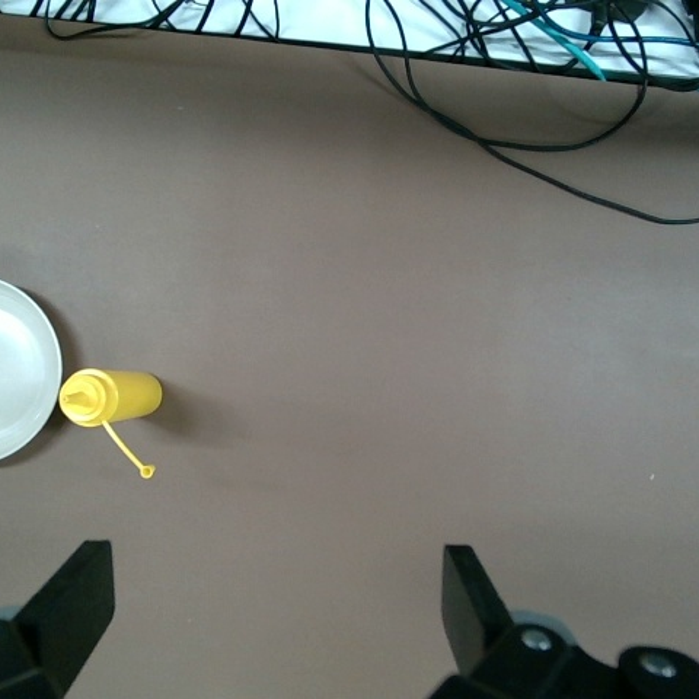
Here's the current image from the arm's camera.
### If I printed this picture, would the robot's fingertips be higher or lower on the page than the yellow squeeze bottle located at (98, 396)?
lower

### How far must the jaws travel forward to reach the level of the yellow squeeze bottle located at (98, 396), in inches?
11.4 inches

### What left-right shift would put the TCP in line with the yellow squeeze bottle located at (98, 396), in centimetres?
16.4 centimetres left

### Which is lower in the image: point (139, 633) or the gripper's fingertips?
point (139, 633)

